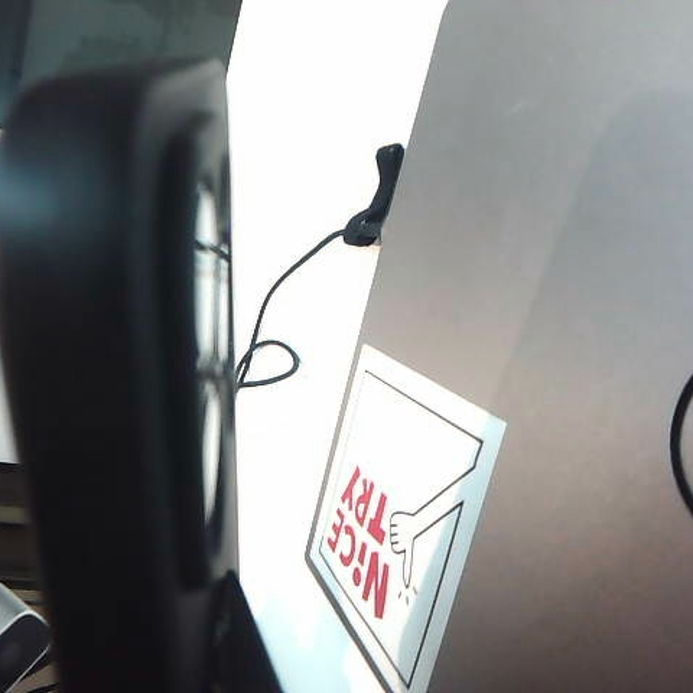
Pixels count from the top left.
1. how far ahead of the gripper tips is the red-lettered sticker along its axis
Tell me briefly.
About 87mm along the axis.
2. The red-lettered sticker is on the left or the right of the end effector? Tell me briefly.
Hmm, right.
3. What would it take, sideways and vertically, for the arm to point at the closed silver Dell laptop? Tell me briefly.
Roughly 86mm right and 25mm up.
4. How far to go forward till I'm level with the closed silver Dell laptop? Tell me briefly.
Roughly 92mm ahead of the tips.
